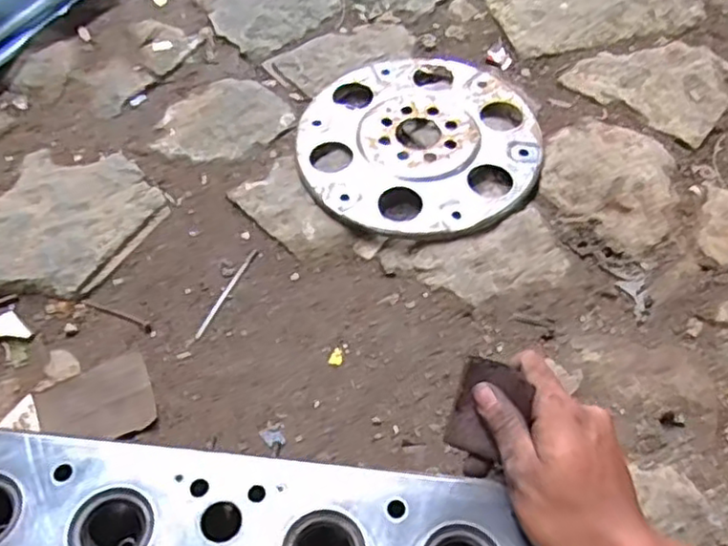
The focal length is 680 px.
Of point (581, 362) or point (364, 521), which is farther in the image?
point (581, 362)

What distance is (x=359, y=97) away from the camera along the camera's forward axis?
2.551ft

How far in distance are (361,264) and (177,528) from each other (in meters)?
0.33

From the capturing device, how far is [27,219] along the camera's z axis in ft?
2.23

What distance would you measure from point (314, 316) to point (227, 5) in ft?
1.47

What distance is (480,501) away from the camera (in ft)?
1.40

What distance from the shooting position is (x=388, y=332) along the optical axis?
2.090ft

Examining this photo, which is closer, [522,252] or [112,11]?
[522,252]

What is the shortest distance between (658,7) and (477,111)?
0.31 metres

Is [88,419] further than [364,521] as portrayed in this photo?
Yes

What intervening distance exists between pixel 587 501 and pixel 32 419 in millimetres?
467

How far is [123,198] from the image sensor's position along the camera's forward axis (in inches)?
27.83

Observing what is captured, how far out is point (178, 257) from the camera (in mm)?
682

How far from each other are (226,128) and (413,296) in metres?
0.30

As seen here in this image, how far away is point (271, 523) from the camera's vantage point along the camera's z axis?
41.3 cm

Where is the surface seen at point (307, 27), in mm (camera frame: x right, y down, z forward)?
(-72, -310, 855)

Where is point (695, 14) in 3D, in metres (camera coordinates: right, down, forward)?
(0.425, -0.330, 0.868)

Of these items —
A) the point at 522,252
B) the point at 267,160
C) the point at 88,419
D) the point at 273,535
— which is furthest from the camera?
the point at 267,160

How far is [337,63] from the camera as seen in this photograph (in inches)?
31.87

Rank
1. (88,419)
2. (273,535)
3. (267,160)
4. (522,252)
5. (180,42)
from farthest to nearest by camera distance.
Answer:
(180,42)
(267,160)
(522,252)
(88,419)
(273,535)

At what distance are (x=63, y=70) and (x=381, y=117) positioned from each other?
0.39 meters

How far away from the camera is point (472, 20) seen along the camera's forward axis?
87.2 cm

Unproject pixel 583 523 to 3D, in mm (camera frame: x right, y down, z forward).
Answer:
(122, 139, 378)
